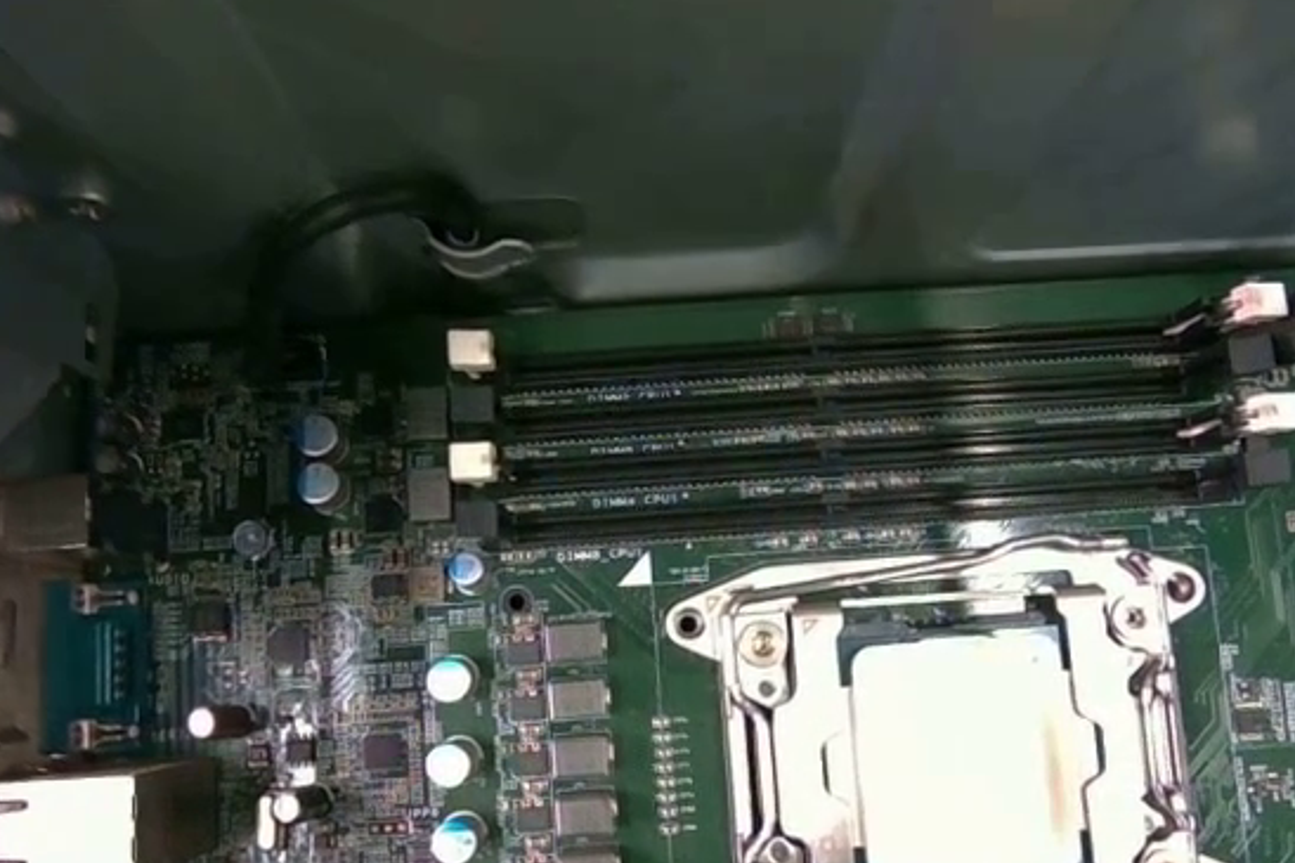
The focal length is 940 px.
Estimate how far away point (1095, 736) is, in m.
0.17
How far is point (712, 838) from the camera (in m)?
0.17
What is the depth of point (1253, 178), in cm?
15.4
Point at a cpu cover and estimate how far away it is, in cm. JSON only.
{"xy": [960, 748], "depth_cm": 16.6}
